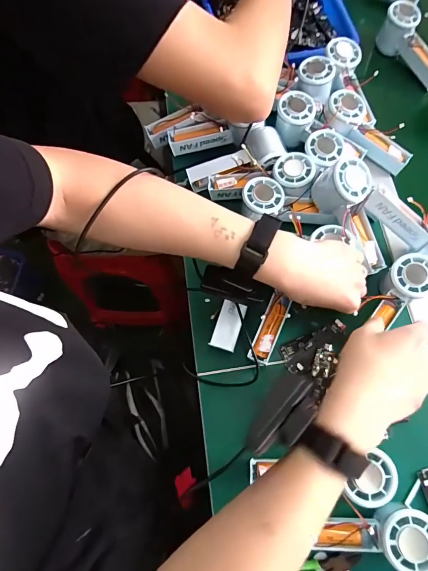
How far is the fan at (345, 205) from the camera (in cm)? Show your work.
Edge pixels: (325, 169), (385, 267)
Actual span: about 15.3 cm
Span in pixels = sqrt((385 - 325)^2 + (267 - 169)^2) = 115 px
Focal length: about 340 px
Depth = focal length * actual span / span in pixels = 340 * 15.3 / 115 = 45.2 cm
